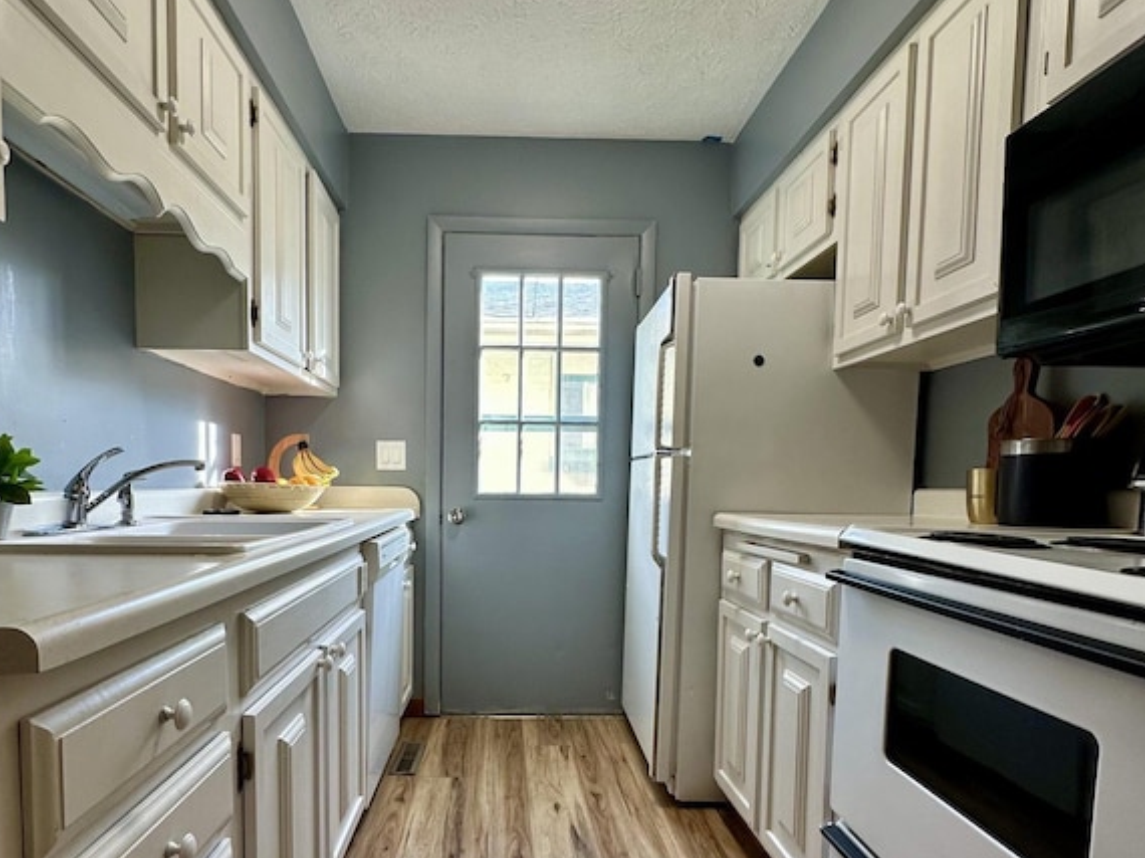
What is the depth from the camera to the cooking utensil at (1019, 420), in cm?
168.8
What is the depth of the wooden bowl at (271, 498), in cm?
238.5
